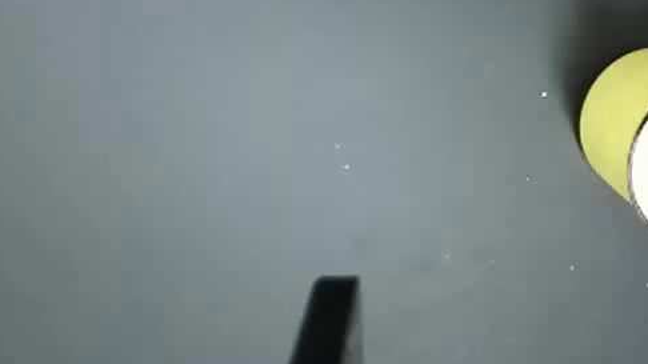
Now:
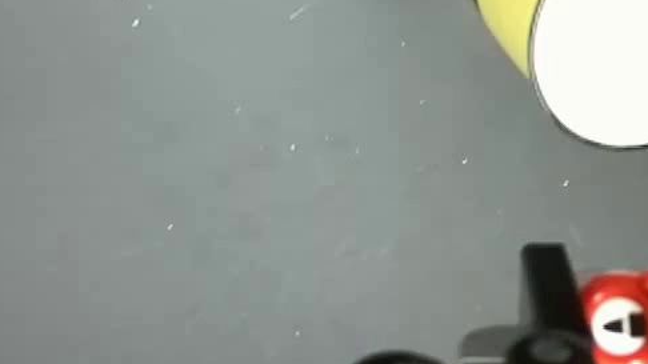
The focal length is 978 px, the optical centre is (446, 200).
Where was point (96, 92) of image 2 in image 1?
[315, 215]
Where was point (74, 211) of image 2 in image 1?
[291, 304]
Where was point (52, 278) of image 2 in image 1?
[271, 356]
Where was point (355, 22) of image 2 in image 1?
[494, 162]
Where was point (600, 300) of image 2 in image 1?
moved
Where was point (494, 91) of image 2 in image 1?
[593, 212]
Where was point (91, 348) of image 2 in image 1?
out of view
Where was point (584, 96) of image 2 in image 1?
out of view
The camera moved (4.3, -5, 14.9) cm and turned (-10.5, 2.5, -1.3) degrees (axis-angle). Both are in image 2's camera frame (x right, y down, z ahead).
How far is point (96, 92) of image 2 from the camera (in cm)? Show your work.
Same point in image 1: (315, 215)
Lens distortion: small
With the camera's turn undone = (315, 215) rotated by (10.5, -2.5, 1.3) degrees = (271, 30)
Parallax in x = 271 - 96 = 175 px
Pixels from centre = 271 - 446 = -175 px
Depth = (focal length * move right - pixels from centre * move ahead) / parallax = (978 * 4.3 - (-175) * 14.9) / 175 = (4205.4 - (-2607.5)) / 175 = 6812.9 / 175 = 38.9 cm
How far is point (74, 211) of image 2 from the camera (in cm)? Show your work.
Same point in image 1: (291, 304)
Lens distortion: small
With the camera's turn undone = (291, 304) rotated by (10.5, -2.5, 1.3) degrees = (247, 120)
Parallax in x = 247 - 74 = 173 px
Pixels from centre = 247 - 446 = -199 px
Depth = (focal length * move right - pixels from centre * move ahead) / parallax = (978 * 4.3 - (-199) * 14.9) / 173 = (4205.4 - (-2965.1)) / 173 = 7170.5 / 173 = 41.4 cm
